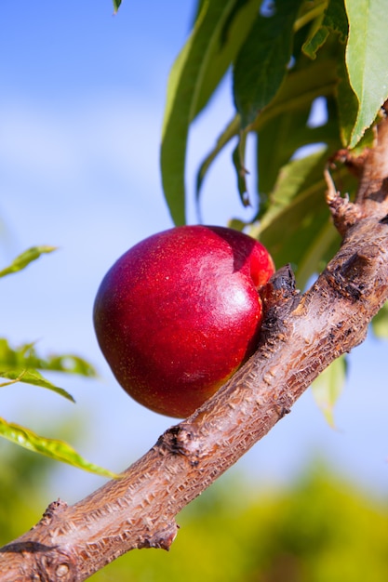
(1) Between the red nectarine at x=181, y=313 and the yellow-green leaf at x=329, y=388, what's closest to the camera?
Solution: The red nectarine
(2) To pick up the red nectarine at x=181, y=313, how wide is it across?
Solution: 65 mm
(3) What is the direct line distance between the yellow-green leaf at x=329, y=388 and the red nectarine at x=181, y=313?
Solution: 113 mm
